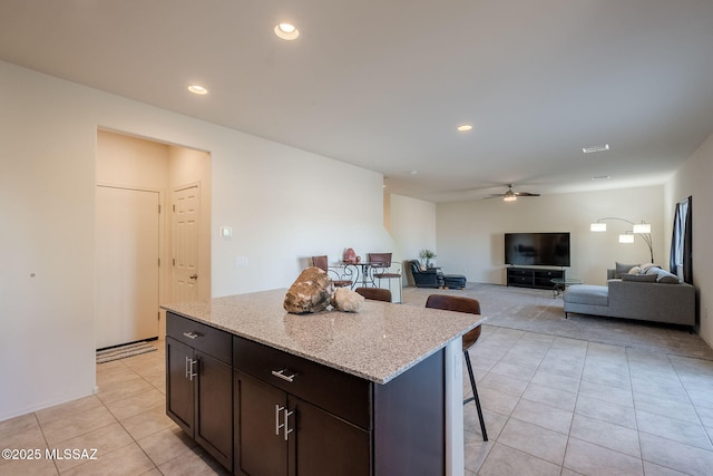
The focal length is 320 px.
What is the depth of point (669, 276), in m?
4.875
